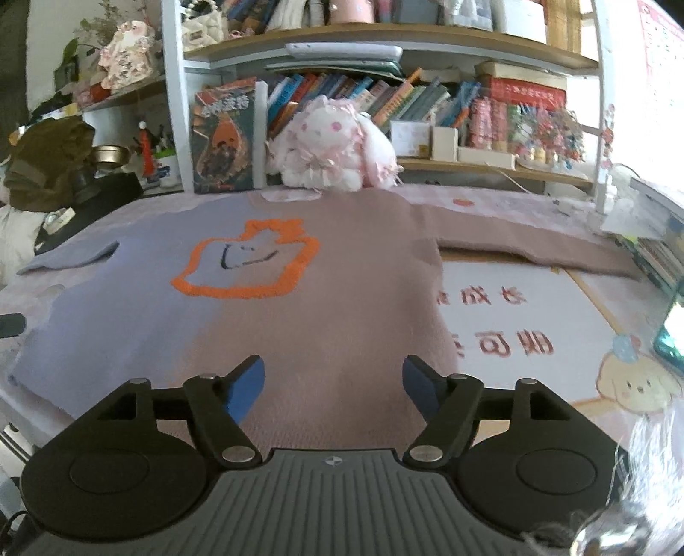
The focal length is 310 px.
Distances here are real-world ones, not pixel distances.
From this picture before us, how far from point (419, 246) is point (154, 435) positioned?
30.7cm

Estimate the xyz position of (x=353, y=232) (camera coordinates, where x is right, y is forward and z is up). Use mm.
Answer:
(26, 368, 61)

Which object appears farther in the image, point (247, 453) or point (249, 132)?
point (249, 132)

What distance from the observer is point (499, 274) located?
0.29 meters

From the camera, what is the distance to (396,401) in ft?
0.54

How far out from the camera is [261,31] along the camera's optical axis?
525 mm

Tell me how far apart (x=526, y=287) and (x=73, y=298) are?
48.0 cm

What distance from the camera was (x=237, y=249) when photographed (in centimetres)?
34.3

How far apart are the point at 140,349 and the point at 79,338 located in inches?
3.22

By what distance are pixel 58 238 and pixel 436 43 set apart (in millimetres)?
906

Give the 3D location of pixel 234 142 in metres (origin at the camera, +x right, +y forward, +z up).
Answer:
(-0.189, 0.569, 0.282)

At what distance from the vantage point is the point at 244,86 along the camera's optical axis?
528mm

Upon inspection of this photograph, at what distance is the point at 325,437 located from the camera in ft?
0.49

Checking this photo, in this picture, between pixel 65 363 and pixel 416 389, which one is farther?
pixel 65 363

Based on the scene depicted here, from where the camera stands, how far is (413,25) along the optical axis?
43.8 cm

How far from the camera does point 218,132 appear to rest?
0.58 m

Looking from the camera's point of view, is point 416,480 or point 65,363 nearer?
point 416,480

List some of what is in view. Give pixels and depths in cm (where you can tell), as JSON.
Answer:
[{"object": "lit phone", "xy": [671, 329]}, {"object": "sweater", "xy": [299, 321], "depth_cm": 23.1}]
